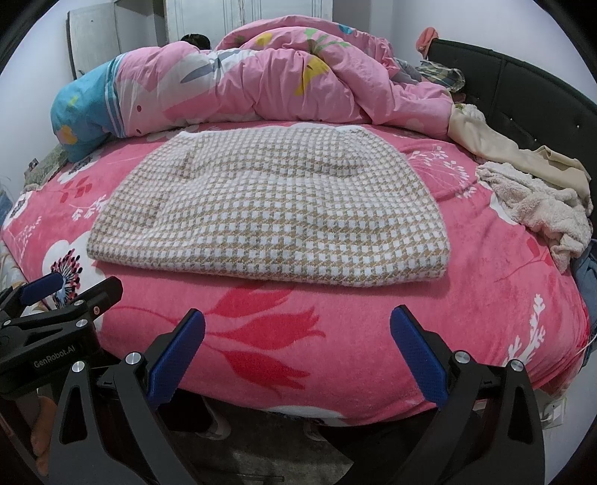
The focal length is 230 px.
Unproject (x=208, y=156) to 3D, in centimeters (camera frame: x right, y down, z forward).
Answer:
(-13.0, -13.5, 30.8)

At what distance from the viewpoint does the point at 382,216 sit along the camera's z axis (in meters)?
0.235

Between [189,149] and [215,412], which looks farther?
[215,412]

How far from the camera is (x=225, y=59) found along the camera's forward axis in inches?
16.34

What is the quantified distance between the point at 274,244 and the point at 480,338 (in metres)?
0.240

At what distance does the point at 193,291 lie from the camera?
223 millimetres

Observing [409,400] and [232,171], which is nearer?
[409,400]

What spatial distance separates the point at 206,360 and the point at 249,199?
0.566ft

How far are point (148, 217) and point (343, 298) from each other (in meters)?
0.261

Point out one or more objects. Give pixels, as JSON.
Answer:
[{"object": "dark headboard", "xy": [522, 86]}]

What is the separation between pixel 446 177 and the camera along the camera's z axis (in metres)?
0.351

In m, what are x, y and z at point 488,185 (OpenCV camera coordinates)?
(0.407, -0.129, 0.343)

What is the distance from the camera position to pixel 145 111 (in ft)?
1.499

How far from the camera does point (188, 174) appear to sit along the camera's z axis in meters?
0.308

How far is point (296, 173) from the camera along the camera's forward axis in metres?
0.290

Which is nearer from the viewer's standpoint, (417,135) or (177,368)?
(177,368)

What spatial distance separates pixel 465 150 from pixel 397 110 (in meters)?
0.224

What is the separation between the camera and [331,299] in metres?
0.215
